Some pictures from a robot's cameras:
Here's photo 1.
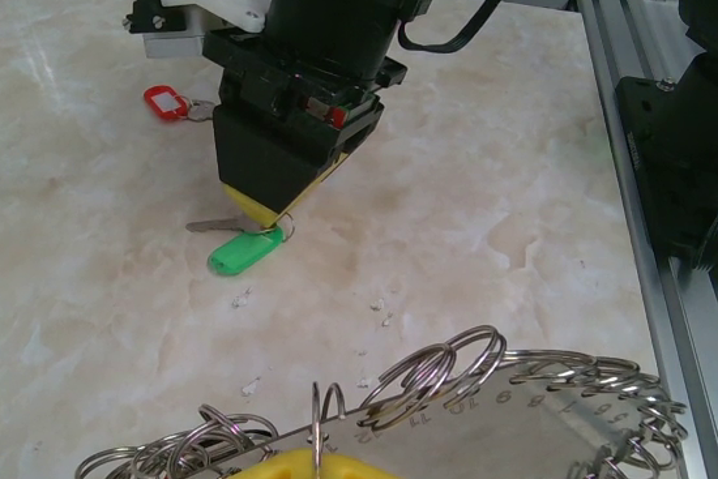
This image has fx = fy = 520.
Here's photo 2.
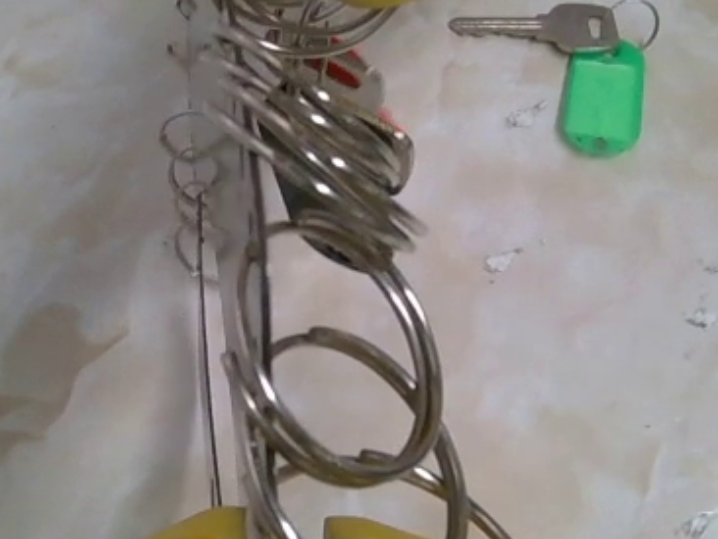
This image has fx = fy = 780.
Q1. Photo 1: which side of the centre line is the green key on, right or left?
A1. left

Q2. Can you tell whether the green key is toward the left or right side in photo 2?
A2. right

